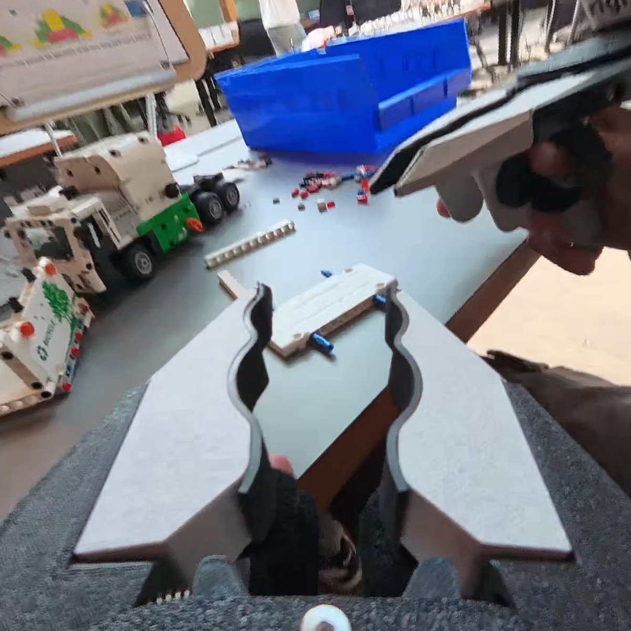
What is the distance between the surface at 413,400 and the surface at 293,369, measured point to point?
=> Estimated: 0.144 metres.
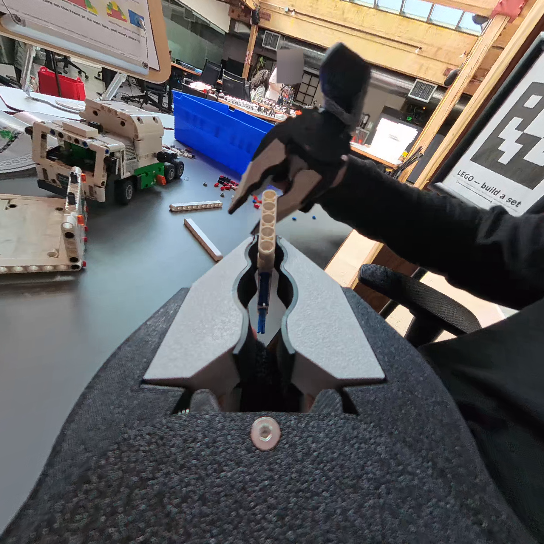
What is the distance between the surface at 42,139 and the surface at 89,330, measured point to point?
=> Estimated: 0.212 metres.
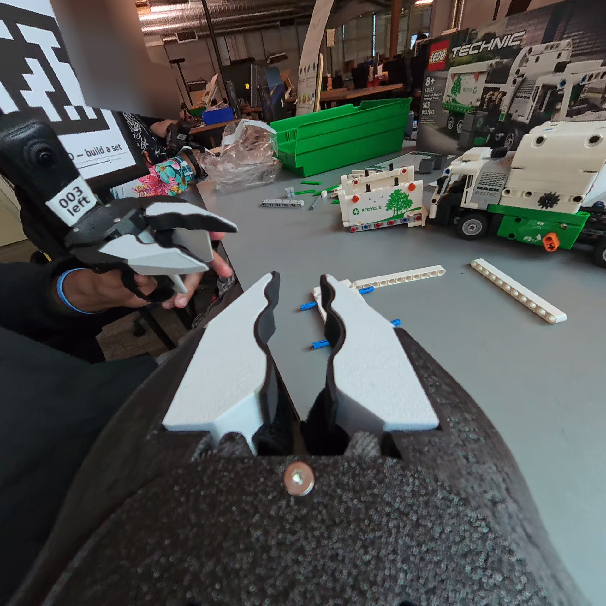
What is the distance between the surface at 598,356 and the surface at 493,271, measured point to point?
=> Estimated: 0.092 metres.
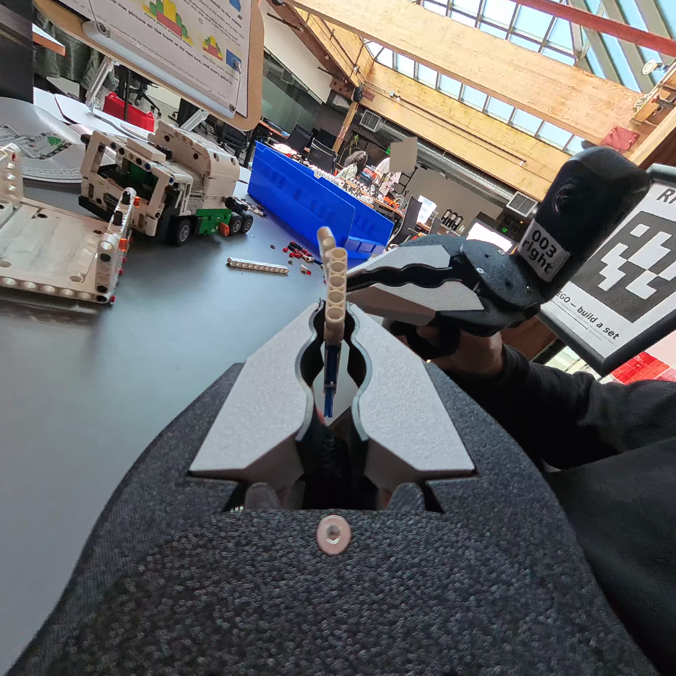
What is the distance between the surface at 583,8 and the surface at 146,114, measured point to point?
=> Estimated: 6.230 metres.
